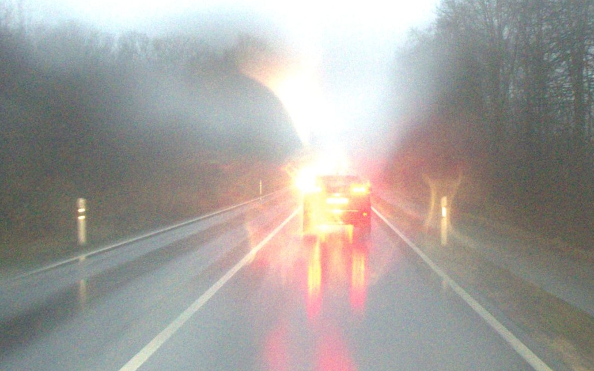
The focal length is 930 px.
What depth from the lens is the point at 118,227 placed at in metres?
21.3

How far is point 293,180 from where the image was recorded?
22.8 m

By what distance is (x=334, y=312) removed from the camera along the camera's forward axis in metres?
22.6

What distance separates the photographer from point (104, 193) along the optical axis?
21239 mm

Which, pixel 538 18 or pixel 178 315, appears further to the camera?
pixel 538 18

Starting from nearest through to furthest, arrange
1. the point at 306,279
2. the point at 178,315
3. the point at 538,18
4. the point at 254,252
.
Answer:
the point at 178,315
the point at 254,252
the point at 306,279
the point at 538,18

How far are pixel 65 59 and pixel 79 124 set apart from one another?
175 inches

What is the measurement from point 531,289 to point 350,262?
1013 centimetres

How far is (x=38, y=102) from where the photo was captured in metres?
37.0

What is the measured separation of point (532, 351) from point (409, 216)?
1302 centimetres

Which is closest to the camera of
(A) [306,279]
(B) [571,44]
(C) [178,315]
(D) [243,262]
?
(C) [178,315]

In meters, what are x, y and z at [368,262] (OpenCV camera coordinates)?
(1.75, 1.80, 22.77)

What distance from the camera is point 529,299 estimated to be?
38.6ft

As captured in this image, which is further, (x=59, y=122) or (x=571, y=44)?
(x=59, y=122)

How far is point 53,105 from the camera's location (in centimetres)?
3800

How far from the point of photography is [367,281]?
893 inches

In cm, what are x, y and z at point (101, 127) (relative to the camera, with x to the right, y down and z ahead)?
(-869, -250, 4219)

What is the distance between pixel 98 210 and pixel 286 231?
4.49m

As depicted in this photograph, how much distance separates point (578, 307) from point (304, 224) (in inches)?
464

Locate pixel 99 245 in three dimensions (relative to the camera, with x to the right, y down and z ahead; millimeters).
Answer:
(-4428, 1283, 21382)

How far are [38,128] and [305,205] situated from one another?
17.6m

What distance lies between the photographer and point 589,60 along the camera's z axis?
3136 cm

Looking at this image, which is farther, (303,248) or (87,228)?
(303,248)
